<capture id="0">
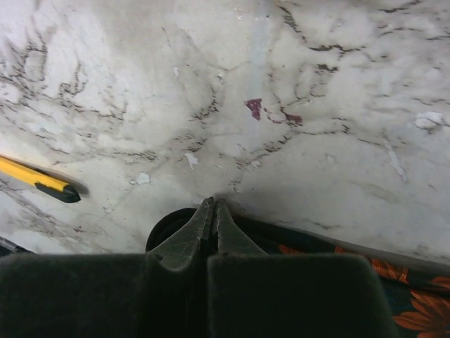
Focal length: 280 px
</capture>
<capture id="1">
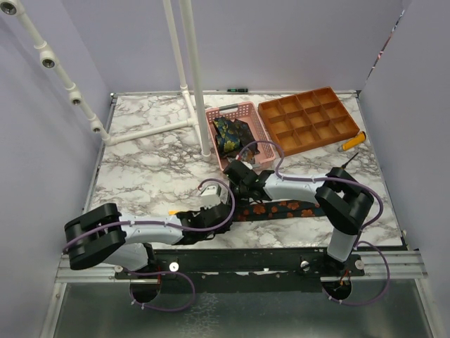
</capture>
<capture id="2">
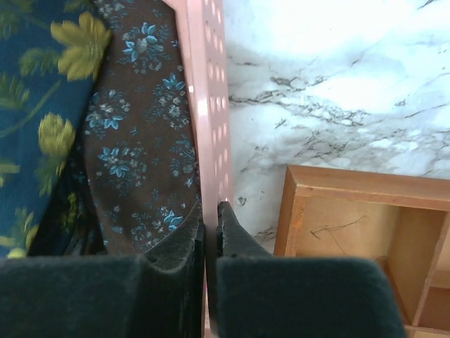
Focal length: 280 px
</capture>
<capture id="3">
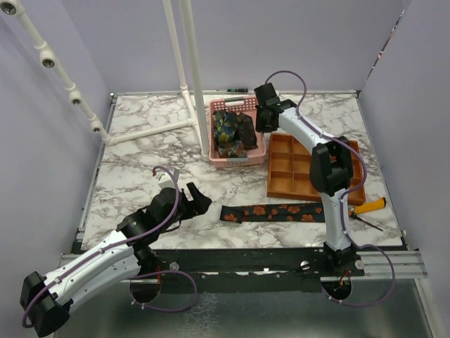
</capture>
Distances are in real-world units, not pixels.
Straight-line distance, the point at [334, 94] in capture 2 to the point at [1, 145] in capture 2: 210 millimetres.
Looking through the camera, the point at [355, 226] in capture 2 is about 211 millimetres away.
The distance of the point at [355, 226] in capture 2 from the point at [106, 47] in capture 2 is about 222 millimetres.
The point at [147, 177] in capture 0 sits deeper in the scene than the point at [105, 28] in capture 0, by 40 millimetres.
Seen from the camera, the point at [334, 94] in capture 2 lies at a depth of 187 millimetres.
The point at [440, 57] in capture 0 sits 83 millimetres from the camera.
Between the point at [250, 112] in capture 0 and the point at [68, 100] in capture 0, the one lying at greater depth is the point at [68, 100] in capture 0.
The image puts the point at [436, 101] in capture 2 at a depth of 183 millimetres.
